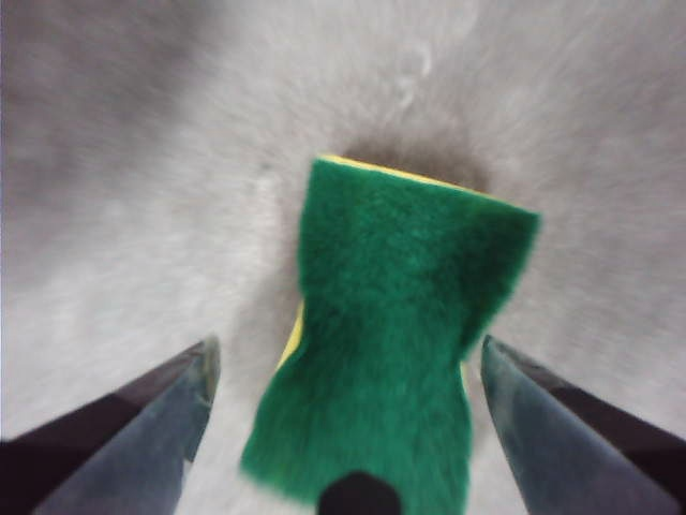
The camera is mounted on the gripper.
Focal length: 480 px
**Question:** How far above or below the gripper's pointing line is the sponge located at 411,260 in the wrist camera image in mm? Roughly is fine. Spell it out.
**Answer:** Twenty-two millimetres up

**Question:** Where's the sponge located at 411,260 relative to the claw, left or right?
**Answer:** Right

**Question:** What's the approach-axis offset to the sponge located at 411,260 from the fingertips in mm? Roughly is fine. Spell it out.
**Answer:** Twelve millimetres

